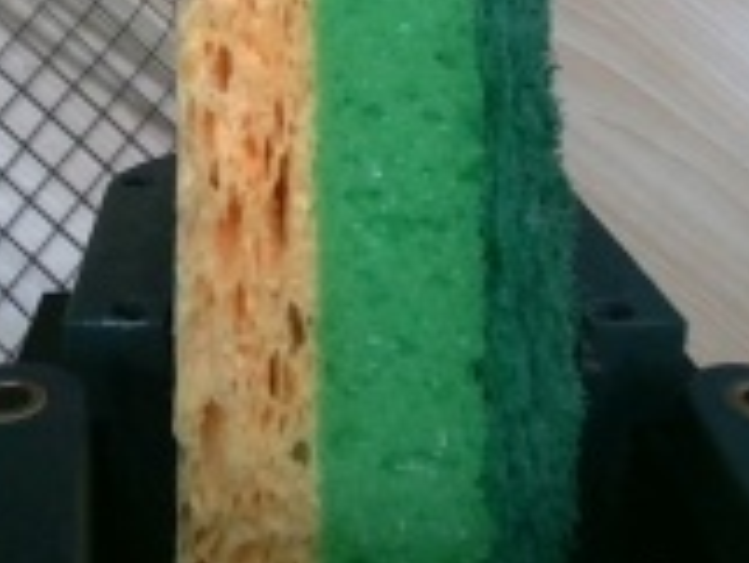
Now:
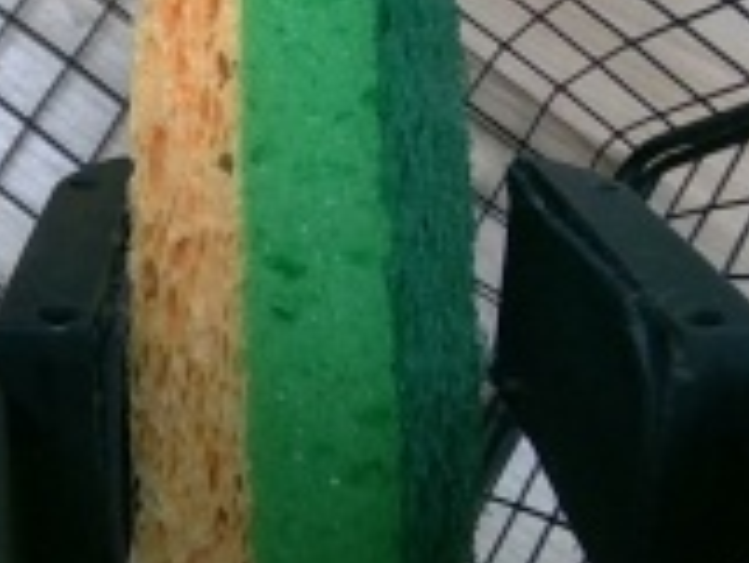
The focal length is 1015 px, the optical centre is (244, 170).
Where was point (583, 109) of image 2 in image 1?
hidden
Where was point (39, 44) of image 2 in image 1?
[6, 80]
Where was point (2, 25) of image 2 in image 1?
out of view
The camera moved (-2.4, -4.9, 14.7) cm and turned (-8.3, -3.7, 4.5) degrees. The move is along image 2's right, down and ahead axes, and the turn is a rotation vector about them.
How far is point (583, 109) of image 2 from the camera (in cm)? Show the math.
Match in image 1: hidden, so can't triangulate
Depth by eye ≈ 18.9 cm
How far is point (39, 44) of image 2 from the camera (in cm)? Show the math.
Match in image 1: (6, 80)
Lens distortion: small
Without the rotation = (6, 80) rotated by (8.3, 3.7, -4.5) degrees = (58, -52)
Shift in y = -52 - 44 = -96 px
Pixels from centre = -52 - 170 = -222 px
Depth = (focal length · move down - pixels from centre · move ahead) / shift = (1015 · (-4.9) - (-222) · 14.7) / (-96) = (-4973.5 - (-3263.4)) / (-96) = -1710.1 / (-96) = 17.8 cm
